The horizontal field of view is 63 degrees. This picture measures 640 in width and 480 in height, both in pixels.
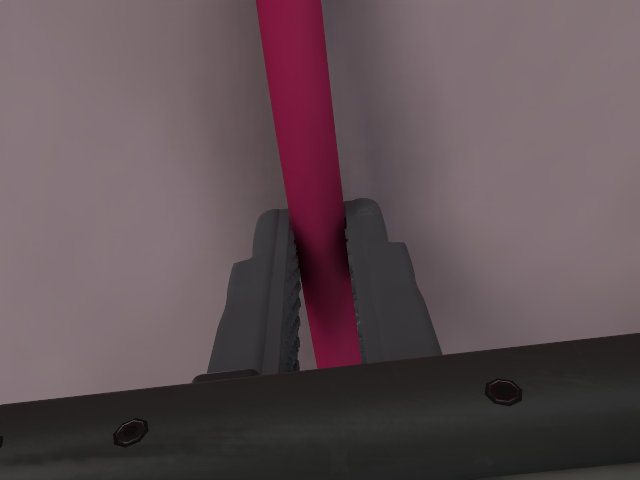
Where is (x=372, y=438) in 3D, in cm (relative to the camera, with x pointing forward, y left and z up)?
(6.5, -0.7, -2.5)

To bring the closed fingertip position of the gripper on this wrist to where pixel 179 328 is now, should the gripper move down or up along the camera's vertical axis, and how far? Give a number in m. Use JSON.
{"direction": "down", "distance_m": 0.037}

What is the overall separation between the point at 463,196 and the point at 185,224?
9.6cm

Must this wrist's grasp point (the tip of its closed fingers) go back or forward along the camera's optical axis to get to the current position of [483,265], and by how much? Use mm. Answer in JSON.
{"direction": "forward", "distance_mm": 27}

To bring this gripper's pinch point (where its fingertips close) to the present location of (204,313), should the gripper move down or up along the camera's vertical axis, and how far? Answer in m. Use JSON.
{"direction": "down", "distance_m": 0.030}

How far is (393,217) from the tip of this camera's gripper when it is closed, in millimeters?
30

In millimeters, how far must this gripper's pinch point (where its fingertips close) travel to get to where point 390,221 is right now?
30

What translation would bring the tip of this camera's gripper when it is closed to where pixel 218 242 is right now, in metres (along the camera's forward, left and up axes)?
(0.020, 0.036, -0.003)

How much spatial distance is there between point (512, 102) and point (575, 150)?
28 millimetres

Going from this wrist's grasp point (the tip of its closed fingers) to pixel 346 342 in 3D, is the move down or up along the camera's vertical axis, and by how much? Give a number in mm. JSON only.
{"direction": "down", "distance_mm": 35}

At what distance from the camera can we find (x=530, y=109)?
16.3cm

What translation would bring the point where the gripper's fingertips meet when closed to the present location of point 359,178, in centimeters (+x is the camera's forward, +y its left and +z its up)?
(0.9, -1.3, 1.8)

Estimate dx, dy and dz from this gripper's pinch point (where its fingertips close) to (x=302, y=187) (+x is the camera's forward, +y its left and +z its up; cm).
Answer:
(-2.4, 0.5, 1.2)

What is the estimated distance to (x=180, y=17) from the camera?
14.8 centimetres

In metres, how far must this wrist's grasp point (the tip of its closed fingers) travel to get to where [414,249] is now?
0.04

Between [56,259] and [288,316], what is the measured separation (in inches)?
4.28

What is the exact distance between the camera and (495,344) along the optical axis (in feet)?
0.69

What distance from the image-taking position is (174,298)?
0.20 metres

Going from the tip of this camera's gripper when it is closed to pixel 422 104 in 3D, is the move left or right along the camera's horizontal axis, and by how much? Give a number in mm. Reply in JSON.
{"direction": "right", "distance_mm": 31}

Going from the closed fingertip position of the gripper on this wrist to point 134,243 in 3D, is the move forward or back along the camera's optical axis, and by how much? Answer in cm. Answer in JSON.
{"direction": "forward", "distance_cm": 1.9}
